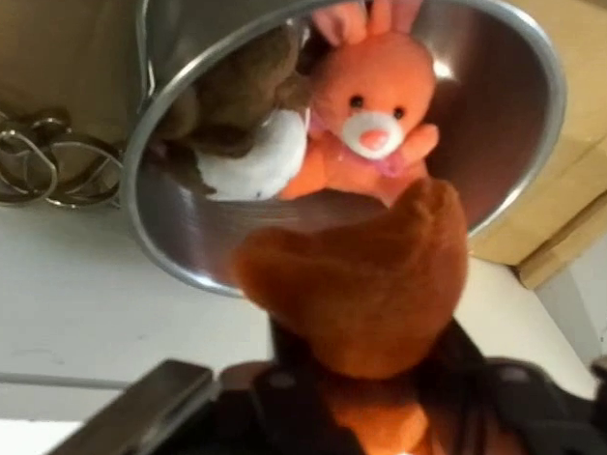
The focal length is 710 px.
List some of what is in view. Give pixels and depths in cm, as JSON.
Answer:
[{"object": "orange toy", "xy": [366, 283], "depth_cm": 13.7}, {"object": "pink rabbit", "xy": [375, 99], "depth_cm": 20.6}]

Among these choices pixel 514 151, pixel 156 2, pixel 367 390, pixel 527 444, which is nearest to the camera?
pixel 527 444

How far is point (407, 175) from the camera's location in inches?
8.75

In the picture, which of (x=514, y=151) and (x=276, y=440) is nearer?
(x=276, y=440)

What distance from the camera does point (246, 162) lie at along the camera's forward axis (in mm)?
195

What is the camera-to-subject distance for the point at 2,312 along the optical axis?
0.195m

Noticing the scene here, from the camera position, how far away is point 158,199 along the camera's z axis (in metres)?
0.194

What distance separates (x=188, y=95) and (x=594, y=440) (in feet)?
0.403

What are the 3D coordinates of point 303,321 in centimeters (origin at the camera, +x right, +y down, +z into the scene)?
(0.0, 1.8, 13.9)

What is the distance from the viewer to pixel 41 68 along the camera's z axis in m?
0.203

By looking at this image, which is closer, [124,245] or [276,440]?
[276,440]

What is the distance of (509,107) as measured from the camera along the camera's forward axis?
20.4 cm

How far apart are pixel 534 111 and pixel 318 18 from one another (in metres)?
0.063

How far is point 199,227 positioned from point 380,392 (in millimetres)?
94

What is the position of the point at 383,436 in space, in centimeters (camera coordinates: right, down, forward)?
(1.5, 4.0, 13.5)

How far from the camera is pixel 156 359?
0.208 meters

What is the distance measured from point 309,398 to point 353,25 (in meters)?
0.120

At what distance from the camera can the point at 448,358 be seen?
5.42 inches
